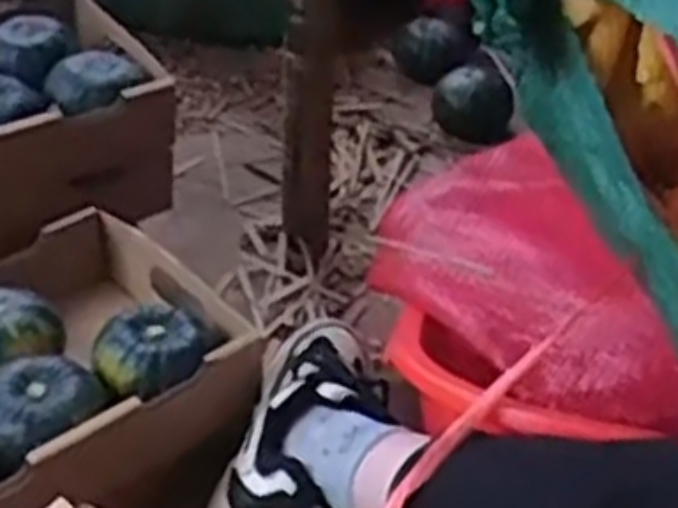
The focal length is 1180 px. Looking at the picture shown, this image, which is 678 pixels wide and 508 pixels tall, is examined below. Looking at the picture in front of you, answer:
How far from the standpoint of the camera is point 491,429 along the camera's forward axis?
2.416ft

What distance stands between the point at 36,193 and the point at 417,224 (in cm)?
33.4

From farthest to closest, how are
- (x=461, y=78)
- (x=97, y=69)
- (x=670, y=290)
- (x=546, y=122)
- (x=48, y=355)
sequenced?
(x=461, y=78) > (x=97, y=69) > (x=48, y=355) > (x=546, y=122) > (x=670, y=290)

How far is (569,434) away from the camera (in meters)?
0.69

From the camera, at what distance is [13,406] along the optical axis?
79.1cm

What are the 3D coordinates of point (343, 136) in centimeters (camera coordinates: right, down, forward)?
(0.5, -13.1, 130.8)

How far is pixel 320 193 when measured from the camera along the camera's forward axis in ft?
3.63

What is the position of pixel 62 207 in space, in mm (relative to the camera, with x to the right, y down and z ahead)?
(-238, -41, 1020)

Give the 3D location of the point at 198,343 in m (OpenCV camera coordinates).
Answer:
(-0.101, 0.064, 0.855)

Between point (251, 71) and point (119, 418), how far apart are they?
758 mm

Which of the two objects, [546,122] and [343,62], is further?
[343,62]

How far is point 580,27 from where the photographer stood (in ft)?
2.34

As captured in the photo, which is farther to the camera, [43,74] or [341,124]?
[341,124]

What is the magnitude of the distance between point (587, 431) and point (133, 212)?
52.3 centimetres

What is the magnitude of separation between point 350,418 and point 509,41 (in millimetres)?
278

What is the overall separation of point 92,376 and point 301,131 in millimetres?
357

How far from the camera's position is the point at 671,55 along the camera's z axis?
0.62 meters

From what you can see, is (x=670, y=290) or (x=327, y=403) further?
(x=327, y=403)

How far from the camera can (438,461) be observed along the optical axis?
28.20 inches

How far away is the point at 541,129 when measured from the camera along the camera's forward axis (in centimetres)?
77.3

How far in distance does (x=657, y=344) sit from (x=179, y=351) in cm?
33.4

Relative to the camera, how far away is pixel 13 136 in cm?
96.3

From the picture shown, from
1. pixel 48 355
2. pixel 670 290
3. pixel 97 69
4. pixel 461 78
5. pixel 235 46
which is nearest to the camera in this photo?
pixel 670 290
